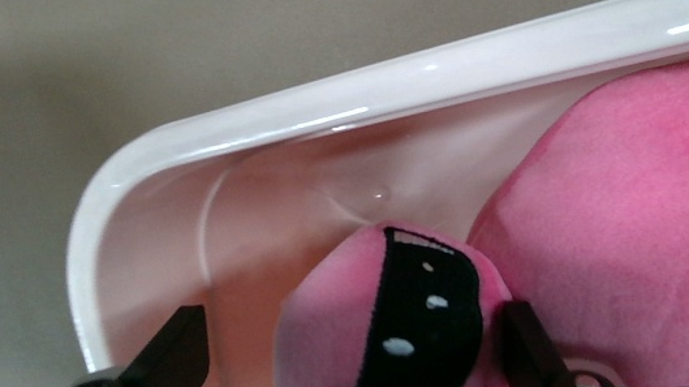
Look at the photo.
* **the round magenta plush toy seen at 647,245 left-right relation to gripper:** Right.
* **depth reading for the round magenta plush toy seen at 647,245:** 14.9 centimetres.
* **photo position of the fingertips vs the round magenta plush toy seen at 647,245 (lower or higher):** Lower.
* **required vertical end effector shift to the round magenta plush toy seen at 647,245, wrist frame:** Up by 2.7 centimetres.
